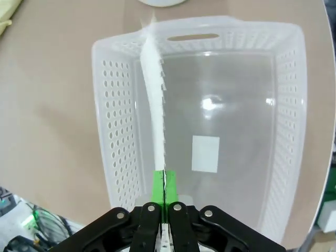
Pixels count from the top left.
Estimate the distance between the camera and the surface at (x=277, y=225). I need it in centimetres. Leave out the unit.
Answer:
17.4
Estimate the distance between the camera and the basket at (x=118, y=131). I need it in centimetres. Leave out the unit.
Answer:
23.0
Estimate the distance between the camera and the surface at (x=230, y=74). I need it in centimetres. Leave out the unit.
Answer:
21.8
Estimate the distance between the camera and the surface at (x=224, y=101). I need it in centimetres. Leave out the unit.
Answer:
22.8
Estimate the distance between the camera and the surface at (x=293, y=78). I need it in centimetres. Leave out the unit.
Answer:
15.4
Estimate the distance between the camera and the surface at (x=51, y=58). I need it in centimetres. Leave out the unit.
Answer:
29.5
